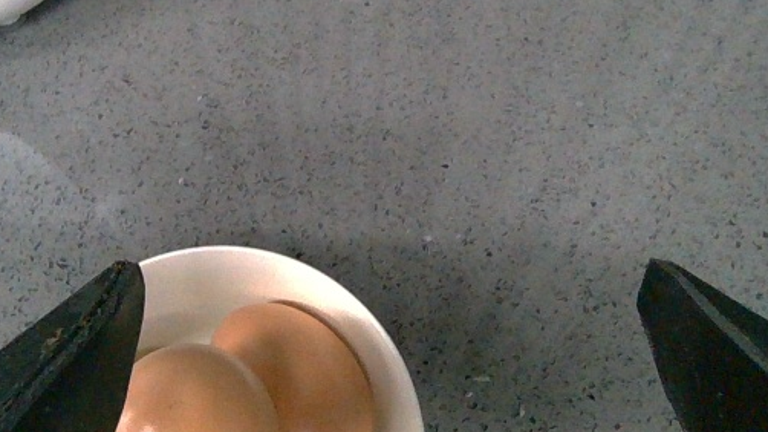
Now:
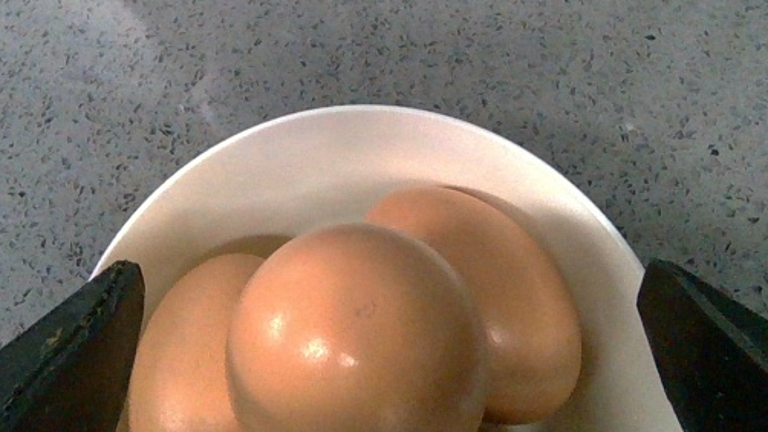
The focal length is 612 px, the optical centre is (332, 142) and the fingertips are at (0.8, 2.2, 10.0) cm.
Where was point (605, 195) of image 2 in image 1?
[410, 294]
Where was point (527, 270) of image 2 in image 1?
[332, 366]
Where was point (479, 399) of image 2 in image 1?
out of view
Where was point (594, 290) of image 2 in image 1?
[384, 382]
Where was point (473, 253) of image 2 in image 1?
[291, 356]
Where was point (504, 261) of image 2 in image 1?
[313, 362]
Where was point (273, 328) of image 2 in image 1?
[126, 417]
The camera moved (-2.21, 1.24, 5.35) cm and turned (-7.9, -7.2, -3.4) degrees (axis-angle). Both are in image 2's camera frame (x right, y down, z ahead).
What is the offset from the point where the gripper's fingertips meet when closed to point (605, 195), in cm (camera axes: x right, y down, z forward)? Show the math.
Match in image 1: (410, 294)
Lens distortion: small
Corrected for the turn = (410, 294) rotated by (7.9, 7.2, 3.4) degrees = (480, 216)
Shift in x = 480 − 605 = -125 px
Pixels from centre = 480 − 332 = 148 px
Depth = (focal length × move right − pixels from centre × move ahead) ÷ shift = (612 × (-2.21) − 148 × 5.35) ÷ (-125) = (-1352.52 − 791.8) ÷ (-125) = -2144.32 ÷ (-125) = 17.2 cm
Right of the camera = (x − centre x) × depth ÷ focal length = (605 − 332) × 17.2 ÷ 612 = 7.7 cm
Down from the camera = (y − centre y) × depth ÷ focal length = (195 − 142) × 17.2 ÷ 612 = 1.5 cm
From the fingertips = (right, down, depth) − fingertips = (7.7, 1.5, 17.2) − (0.8, 2.2, 10.0) = (6.9, -0.7, 7.2) cm
Between the fingers? no
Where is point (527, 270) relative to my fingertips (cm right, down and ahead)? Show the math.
Match in image 1: (332, 366)
Lens distortion: small
Corrected for the turn = (332, 366) rotated by (7.9, 7.2, 3.4) degrees = (397, 277)
Shift in x = 397 − 527 = -130 px
Pixels from centre = 397 − 332 = 65 px
Depth = (focal length × move right − pixels from centre × move ahead) ÷ shift = (612 × (-2.21) − 65 × 5.35) ÷ (-130) = (-1352.52 − 347.75) ÷ (-130) = -1700.27 ÷ (-130) = 13.1 cm
Right of the camera = (x − centre x) × depth ÷ focal length = (527 − 332) × 13.1 ÷ 612 = 4.2 cm
Down from the camera = (y − centre y) × depth ÷ focal length = (270 − 142) × 13.1 ÷ 612 = 2.7 cm
From the fingertips = (right, down, depth) − fingertips = (4.2, 2.7, 13.1) − (0.8, 2.2, 10.0) = (3.4, 0.5, 3.1) cm
Between the fingers? no
